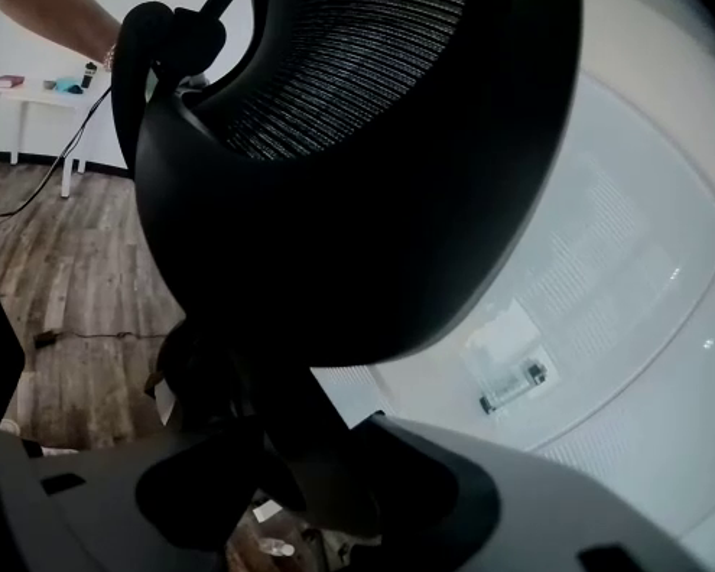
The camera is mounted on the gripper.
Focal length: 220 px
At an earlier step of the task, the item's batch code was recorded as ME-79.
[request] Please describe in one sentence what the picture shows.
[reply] A wide-angle view shows a large dark object with a ribbed inner surface close to the camera, with a wood-look floor, a white table and part of a person's arm to the left, and a pale, glossy surface to the right.
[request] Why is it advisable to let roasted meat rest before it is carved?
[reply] Resting helps the meat to retain its juices when it is carved.
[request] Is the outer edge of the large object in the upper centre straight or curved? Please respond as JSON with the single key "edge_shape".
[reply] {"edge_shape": "curved"}
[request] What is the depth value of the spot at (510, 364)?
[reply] 73.9cm
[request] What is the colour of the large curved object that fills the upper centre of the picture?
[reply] The large curved object is black.
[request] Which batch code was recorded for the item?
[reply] Batch code ME-79.
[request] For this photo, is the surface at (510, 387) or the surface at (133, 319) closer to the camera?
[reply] The surface at (510, 387)
